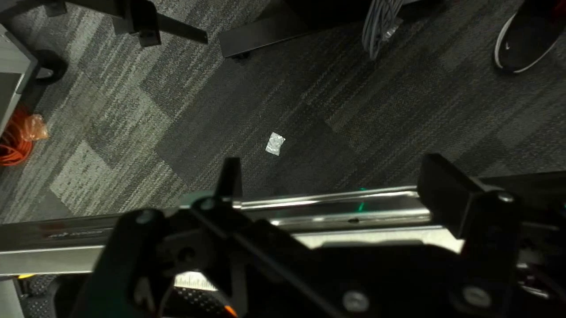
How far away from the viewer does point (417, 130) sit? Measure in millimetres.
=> 905 mm
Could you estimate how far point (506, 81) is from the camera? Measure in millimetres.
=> 817 mm
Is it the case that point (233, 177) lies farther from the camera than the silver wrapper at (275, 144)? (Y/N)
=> N
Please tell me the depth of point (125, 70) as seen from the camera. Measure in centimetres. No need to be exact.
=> 120 cm
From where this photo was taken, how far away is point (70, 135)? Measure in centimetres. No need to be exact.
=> 135 cm
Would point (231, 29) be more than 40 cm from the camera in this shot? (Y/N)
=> Y
